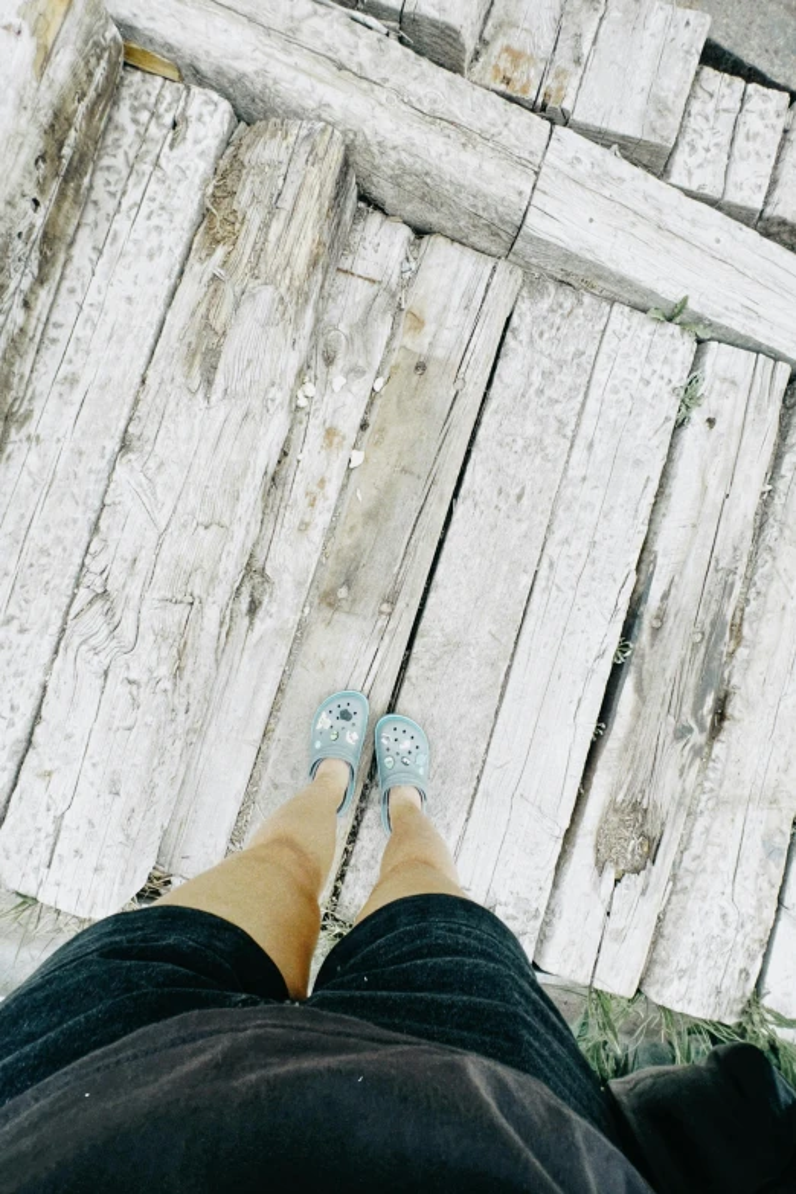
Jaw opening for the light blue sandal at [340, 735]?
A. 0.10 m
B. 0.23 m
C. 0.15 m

A

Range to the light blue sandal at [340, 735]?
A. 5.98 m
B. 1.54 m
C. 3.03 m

B

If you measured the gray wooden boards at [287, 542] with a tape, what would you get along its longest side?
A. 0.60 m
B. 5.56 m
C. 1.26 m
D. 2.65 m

C

